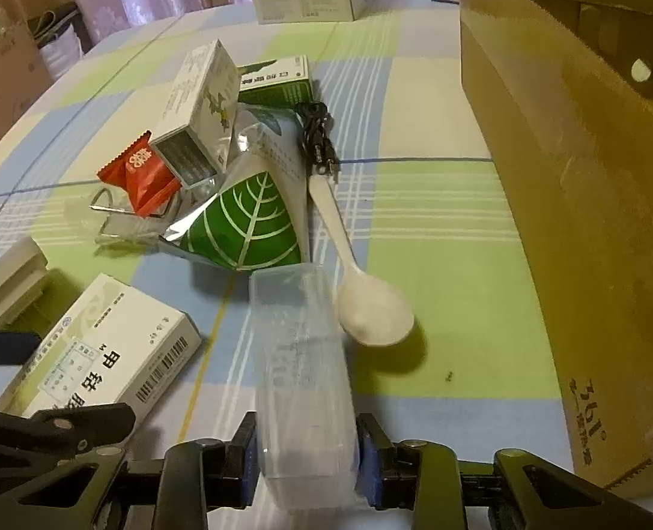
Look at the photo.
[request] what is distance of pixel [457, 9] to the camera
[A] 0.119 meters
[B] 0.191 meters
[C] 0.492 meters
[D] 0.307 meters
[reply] C
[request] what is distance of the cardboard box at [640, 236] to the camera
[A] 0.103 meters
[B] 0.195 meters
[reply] A
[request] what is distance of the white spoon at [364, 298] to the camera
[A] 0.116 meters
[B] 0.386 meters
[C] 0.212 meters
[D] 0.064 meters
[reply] C
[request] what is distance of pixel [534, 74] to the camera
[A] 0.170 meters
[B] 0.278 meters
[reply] A
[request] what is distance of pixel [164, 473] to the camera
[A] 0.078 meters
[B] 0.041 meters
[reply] A
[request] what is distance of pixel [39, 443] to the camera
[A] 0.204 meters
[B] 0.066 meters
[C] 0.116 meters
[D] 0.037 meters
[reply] C
